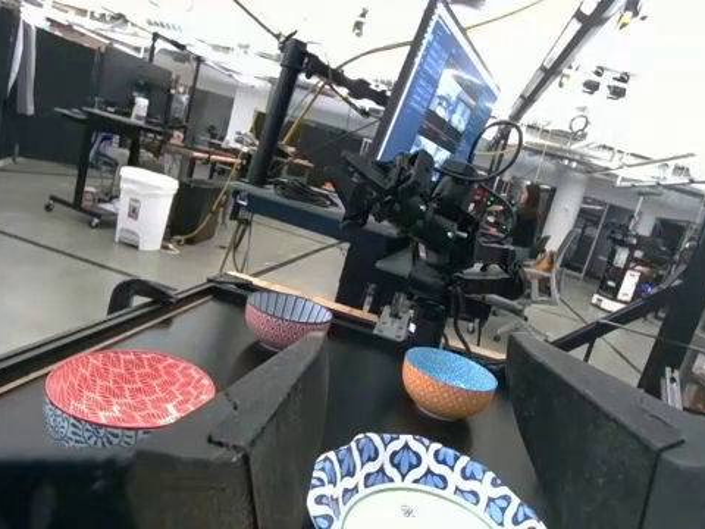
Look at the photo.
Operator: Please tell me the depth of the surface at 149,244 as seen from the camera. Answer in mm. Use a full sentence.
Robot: The camera's distance to the surface at 149,244 comes out to 3654 mm.
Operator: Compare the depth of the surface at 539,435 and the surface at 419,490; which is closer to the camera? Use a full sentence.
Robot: Of the surface at 539,435 and the surface at 419,490, the lower depth value goes to the surface at 539,435.
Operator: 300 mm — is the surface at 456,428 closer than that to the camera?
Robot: no
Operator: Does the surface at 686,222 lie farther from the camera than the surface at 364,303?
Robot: yes
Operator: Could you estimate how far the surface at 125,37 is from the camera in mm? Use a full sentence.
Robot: From the lens, the surface at 125,37 is about 4608 mm away.
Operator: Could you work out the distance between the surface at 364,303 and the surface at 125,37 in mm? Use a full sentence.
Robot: The surface at 125,37 lies at a distance from the surface at 364,303 of about 4694 mm.
